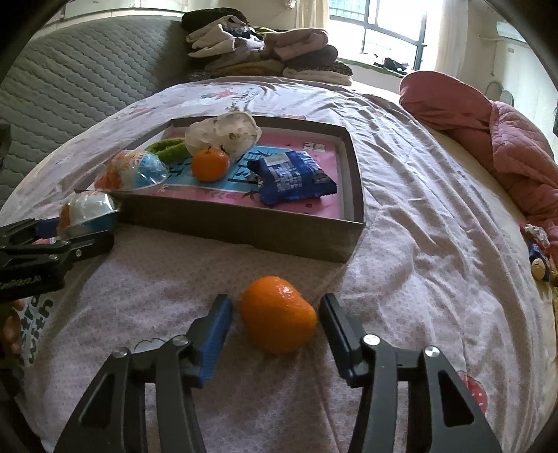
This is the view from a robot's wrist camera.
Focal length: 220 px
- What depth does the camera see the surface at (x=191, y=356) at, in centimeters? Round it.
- Roughly 7 centimeters from the viewpoint.
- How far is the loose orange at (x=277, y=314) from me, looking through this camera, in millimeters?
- I'd say 92 millimeters.
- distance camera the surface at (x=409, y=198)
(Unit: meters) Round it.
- Roughly 0.20 meters from the viewpoint.
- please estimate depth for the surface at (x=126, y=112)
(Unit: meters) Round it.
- 0.47 meters.
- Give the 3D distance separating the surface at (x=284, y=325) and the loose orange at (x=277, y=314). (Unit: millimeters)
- Looks like 6 millimeters.
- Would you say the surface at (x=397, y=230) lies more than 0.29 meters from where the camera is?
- no
